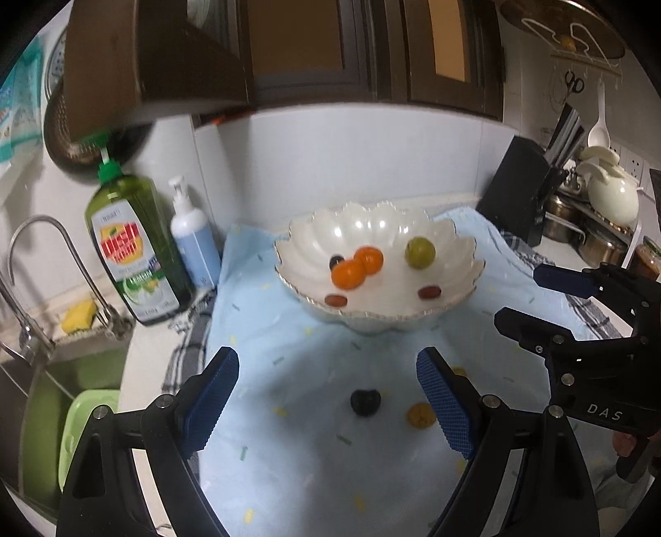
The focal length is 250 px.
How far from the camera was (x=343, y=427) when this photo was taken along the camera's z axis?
21.0cm

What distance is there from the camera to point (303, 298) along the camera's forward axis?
9.97 inches

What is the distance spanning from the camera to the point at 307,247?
40.2 centimetres

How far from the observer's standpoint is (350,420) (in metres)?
0.215

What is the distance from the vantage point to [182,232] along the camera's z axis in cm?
31.3

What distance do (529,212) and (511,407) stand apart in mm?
400

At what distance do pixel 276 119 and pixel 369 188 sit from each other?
21.5 centimetres

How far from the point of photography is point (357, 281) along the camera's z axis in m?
0.339

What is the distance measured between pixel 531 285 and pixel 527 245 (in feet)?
0.489

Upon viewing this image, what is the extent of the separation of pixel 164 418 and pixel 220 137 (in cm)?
38.2

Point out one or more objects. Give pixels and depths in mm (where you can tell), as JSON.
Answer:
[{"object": "pearly scalloped bowl", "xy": [450, 284], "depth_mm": 324}, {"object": "green round fruit", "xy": [419, 252], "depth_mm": 360}, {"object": "dark berry", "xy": [336, 260]}, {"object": "speckled pale-blue cloth", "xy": [314, 475], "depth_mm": 172}, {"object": "yellow fruit", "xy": [420, 415], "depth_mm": 196}]

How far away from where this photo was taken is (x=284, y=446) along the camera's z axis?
0.195 meters

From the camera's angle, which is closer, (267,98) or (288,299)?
(288,299)

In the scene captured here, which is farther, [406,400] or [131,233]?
[131,233]

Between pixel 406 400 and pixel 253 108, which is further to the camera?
pixel 253 108

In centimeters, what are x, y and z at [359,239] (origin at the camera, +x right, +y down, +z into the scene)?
(5.6, -7.2, 43.8)

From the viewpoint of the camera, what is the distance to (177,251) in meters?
0.329

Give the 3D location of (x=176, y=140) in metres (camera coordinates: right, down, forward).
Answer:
(-0.229, -0.212, 0.291)
